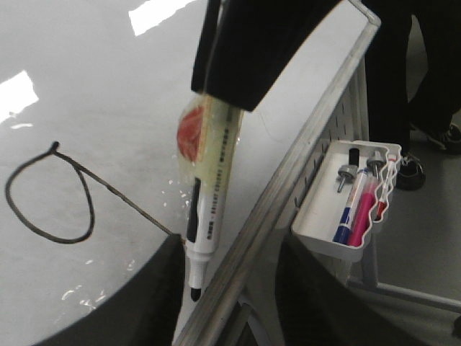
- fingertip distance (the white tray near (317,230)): 0.36 meters
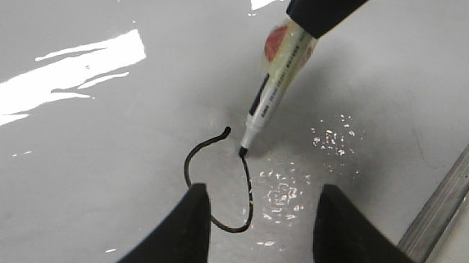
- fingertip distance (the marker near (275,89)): 0.13 meters
